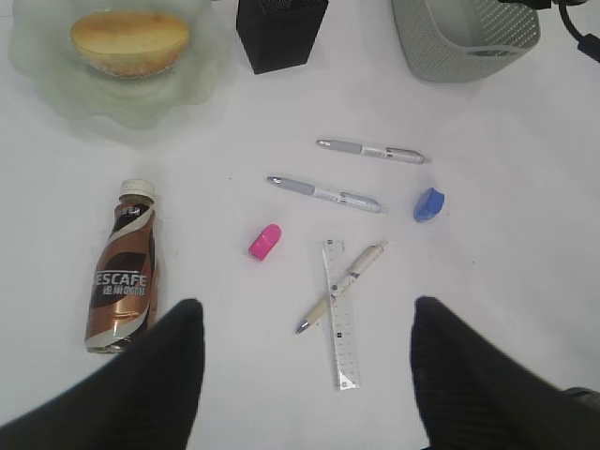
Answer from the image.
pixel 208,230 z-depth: 0.497 m
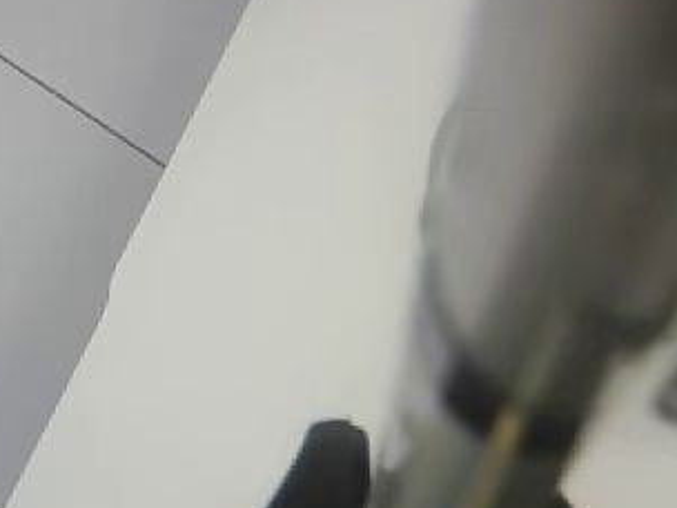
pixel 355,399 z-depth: 0.661 m
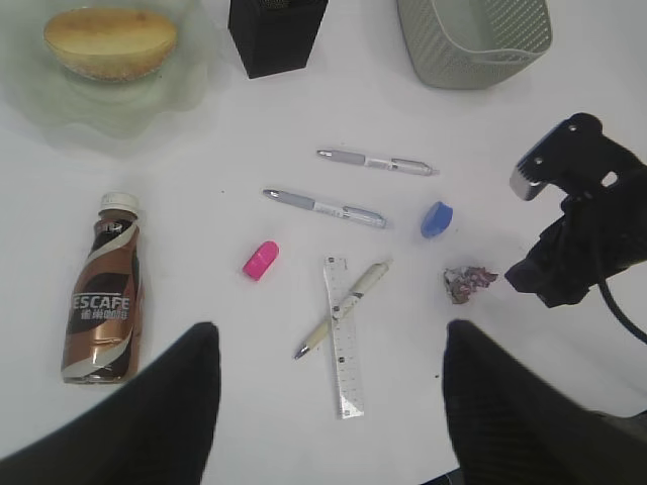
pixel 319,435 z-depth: 0.471 m
